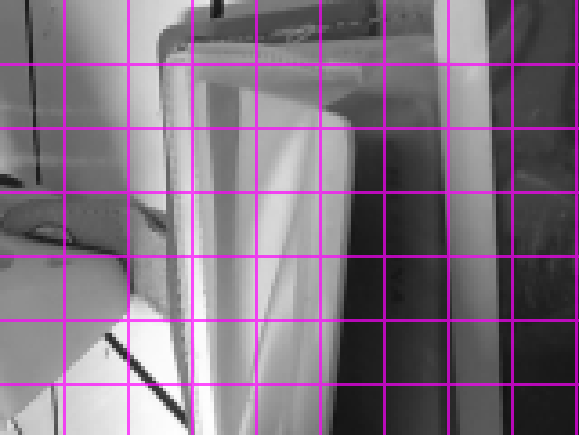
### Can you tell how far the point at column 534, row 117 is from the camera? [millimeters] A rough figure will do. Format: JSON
{"answer_mm": 64}

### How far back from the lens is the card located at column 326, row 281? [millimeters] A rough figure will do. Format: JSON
{"answer_mm": 74}

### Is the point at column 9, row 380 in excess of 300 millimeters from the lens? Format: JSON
{"answer": false}

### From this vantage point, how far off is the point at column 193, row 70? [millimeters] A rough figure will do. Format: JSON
{"answer_mm": 111}

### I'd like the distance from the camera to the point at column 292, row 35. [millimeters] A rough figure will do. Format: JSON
{"answer_mm": 96}

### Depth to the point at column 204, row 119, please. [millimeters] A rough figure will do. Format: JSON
{"answer_mm": 106}

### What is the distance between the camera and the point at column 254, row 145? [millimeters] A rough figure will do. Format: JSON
{"answer_mm": 91}

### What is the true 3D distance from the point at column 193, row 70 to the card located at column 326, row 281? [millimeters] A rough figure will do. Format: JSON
{"answer_mm": 51}

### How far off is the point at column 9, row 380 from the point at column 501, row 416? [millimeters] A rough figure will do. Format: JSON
{"answer_mm": 109}

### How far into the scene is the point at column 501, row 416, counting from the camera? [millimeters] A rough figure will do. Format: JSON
{"answer_mm": 71}

